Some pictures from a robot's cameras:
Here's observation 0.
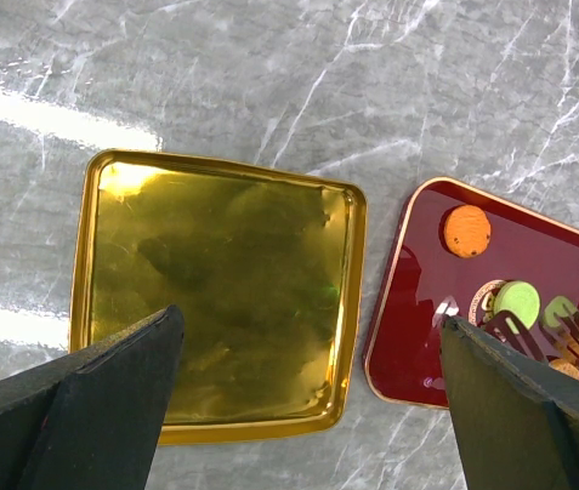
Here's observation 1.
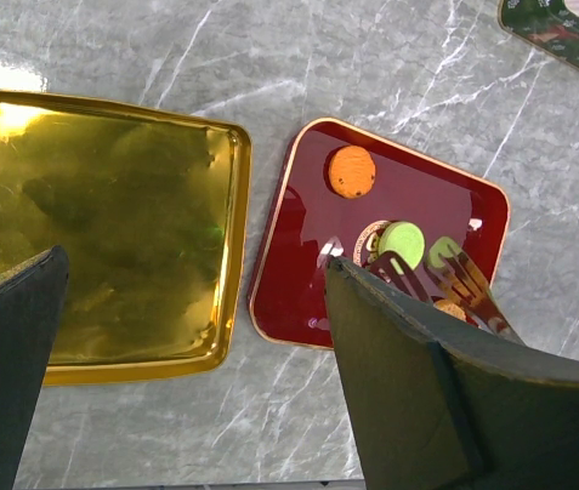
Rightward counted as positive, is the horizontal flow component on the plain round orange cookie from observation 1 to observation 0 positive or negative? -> positive
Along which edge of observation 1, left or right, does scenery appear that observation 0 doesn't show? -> right
